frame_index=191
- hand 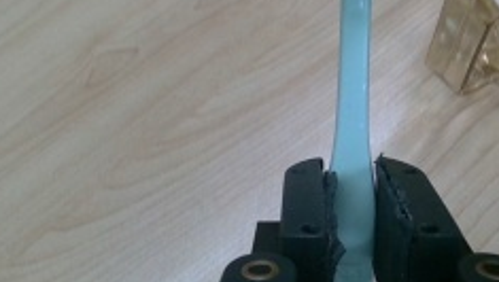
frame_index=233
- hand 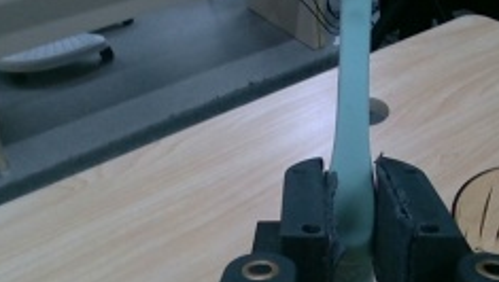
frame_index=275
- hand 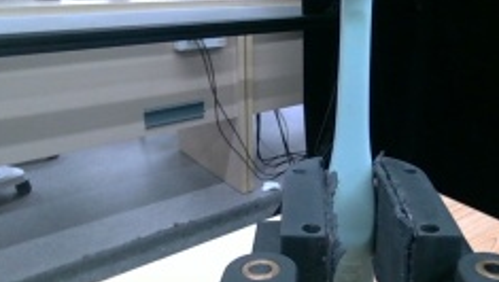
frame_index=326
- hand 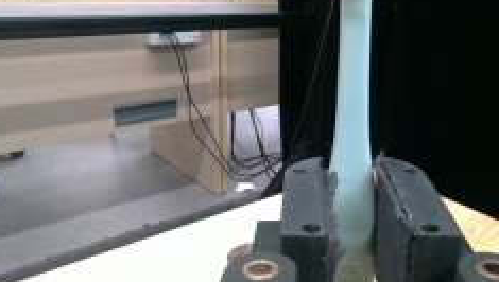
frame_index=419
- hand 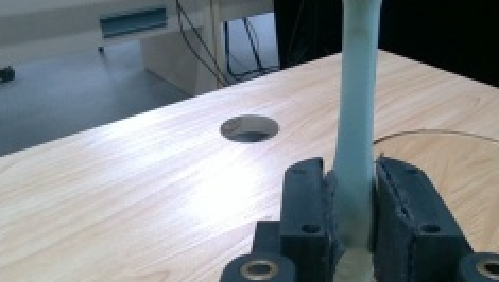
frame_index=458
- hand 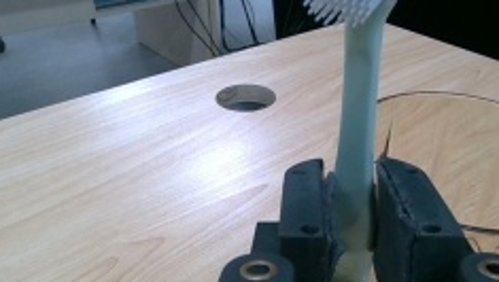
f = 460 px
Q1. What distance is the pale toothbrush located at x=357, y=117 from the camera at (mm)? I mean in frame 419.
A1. 94mm.

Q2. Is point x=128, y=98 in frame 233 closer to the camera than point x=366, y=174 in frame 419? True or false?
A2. False.

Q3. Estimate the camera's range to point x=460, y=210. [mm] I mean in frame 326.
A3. 479mm.

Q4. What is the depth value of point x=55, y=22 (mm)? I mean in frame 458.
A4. 1382mm.

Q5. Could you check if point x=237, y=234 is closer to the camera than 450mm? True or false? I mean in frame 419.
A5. True.

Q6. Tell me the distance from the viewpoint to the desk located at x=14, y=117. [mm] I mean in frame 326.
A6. 1335mm.

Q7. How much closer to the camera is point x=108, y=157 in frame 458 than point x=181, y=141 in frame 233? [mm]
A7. 126mm.

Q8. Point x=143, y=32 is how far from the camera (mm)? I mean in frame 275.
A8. 1126mm.

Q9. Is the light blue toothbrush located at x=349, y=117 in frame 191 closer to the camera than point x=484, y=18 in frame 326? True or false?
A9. True.

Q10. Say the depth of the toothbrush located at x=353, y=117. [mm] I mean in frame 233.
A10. 100mm.

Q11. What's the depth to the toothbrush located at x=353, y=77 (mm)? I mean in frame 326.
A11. 98mm.

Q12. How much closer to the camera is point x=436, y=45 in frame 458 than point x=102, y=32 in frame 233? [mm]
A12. 1687mm.

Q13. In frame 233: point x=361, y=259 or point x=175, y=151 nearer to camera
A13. Point x=361, y=259.

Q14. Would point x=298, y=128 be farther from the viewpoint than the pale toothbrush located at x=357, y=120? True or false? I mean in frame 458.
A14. True.

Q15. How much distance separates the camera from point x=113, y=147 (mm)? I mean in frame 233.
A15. 1465mm.

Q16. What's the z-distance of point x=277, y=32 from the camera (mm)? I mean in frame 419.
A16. 1645mm.

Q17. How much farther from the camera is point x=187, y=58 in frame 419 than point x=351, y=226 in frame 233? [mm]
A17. 1679mm.

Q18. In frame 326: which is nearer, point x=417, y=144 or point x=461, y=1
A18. Point x=461, y=1.

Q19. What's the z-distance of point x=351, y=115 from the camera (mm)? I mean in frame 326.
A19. 99mm.

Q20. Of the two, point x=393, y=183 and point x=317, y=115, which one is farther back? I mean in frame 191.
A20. Point x=317, y=115.

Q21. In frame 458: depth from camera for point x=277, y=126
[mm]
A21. 348mm.

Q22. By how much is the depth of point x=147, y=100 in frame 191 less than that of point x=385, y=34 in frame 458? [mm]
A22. 267mm.

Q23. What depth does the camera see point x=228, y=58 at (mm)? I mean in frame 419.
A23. 1848mm.

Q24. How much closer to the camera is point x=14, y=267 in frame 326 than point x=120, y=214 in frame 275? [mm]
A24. 334mm.

